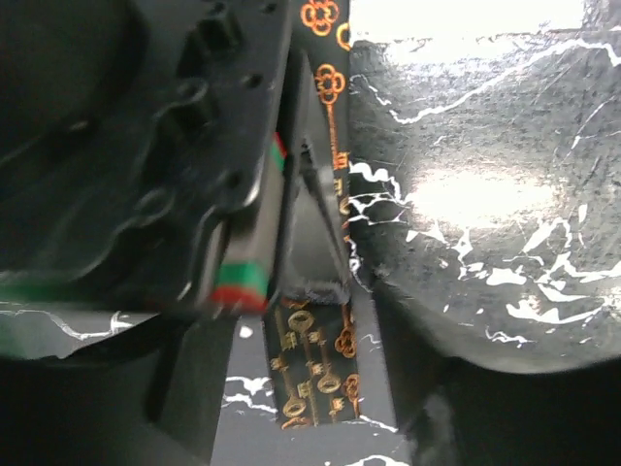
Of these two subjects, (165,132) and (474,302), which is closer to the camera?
(165,132)

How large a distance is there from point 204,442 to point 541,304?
0.137 meters

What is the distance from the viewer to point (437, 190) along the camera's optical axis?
0.452ft

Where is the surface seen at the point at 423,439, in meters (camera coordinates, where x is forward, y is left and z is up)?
(0.086, -0.026, -0.046)

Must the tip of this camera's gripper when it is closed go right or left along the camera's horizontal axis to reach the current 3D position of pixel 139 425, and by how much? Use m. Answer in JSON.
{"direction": "left", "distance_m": 0.027}

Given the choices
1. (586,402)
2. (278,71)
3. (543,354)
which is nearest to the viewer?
(586,402)

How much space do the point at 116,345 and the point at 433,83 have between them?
0.117 meters

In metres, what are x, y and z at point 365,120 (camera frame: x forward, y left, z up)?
(0.130, -0.018, 0.040)

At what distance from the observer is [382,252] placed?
0.149 m

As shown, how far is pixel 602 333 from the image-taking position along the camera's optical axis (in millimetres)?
157

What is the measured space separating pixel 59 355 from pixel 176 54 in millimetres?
180

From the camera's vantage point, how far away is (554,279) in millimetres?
149

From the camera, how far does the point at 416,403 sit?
0.092m

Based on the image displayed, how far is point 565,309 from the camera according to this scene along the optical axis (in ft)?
0.504

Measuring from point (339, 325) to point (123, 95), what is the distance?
0.120 m

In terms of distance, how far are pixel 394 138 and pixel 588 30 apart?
0.065 m

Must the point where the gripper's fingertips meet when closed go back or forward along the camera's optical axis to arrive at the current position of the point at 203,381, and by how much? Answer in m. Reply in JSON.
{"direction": "back", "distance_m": 0.052}

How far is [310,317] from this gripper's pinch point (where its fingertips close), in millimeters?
14

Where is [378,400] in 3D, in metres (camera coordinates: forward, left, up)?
(0.180, -0.032, -0.078)

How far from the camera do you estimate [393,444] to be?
190 mm

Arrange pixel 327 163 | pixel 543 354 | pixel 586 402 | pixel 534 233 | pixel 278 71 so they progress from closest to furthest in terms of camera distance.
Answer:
pixel 586 402
pixel 278 71
pixel 327 163
pixel 534 233
pixel 543 354

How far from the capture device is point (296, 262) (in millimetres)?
72

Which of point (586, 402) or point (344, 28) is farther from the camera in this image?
point (344, 28)

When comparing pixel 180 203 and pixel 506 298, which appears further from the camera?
pixel 506 298

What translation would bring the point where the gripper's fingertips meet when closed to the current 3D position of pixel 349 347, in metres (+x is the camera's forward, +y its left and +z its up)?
(0.008, -0.018, -0.026)

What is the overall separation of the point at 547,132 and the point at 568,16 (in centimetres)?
3.4

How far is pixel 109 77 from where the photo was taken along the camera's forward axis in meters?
0.055
